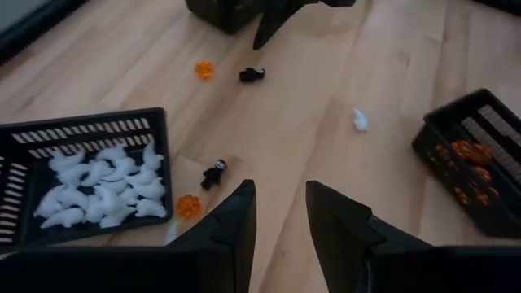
Question for the scene: gripper goes 38 centimetres ahead in its facing direction — is the black trinket still beyond it?
no
Does the black trinket lie left or right of the jaws? Reply in plain English.
Going by the photo, left.
